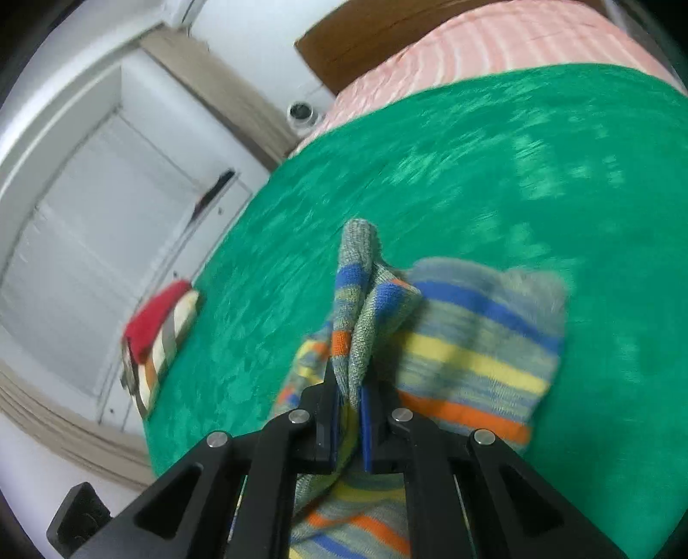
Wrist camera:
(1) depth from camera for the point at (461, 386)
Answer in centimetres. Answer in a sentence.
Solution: The point at (461, 386) sits 11.2 centimetres from the camera.
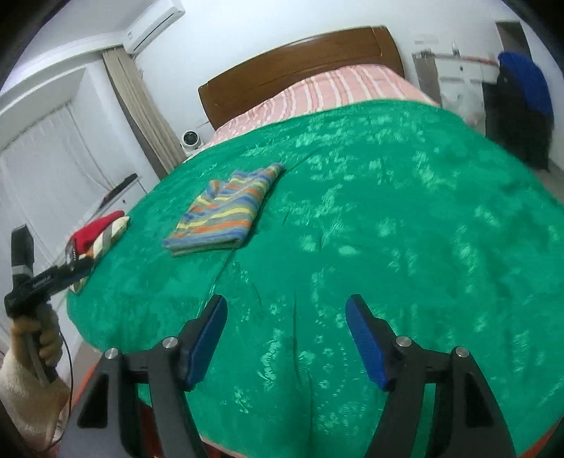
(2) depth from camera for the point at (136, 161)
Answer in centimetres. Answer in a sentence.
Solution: The point at (136, 161) sits 191.9 centimetres from the camera.
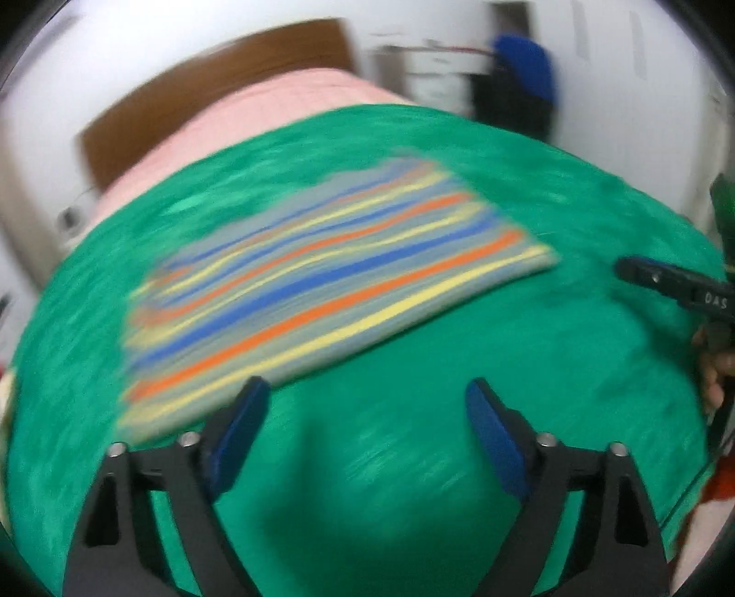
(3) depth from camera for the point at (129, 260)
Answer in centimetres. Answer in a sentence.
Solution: The point at (129, 260) sits 37.1 centimetres from the camera.
